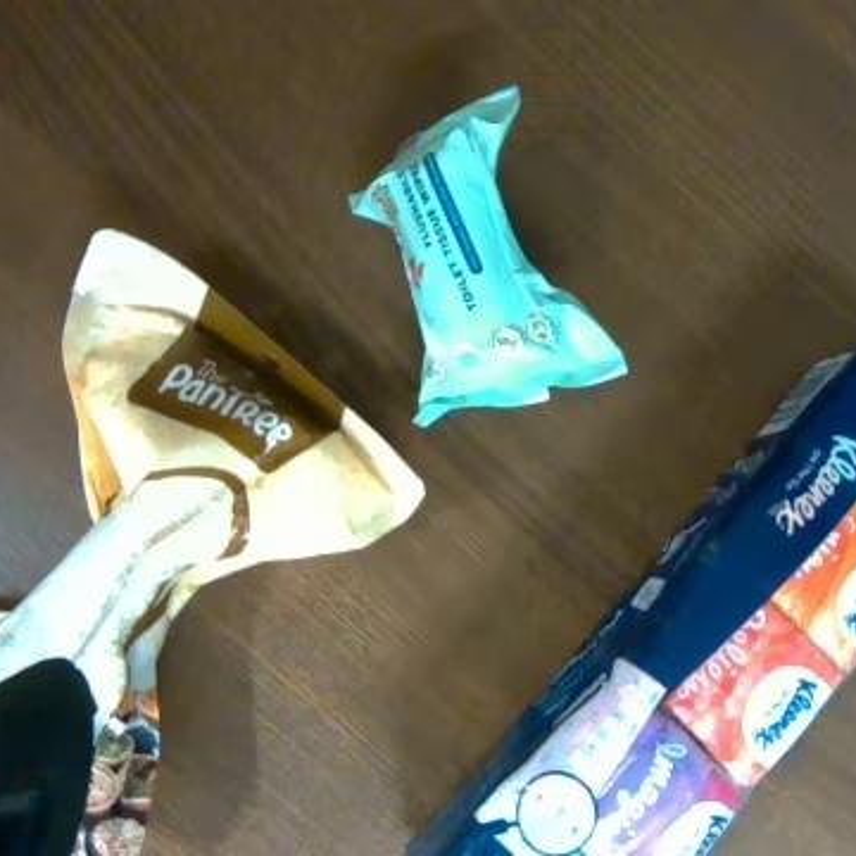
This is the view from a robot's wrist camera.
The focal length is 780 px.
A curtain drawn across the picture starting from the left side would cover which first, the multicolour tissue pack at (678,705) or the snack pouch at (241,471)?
The snack pouch.
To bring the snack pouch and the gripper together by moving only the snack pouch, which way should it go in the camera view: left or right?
Right.
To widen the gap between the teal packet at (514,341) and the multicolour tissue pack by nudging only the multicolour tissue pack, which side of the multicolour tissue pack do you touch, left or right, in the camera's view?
Left.
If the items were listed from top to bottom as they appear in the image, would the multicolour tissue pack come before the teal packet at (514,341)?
No.
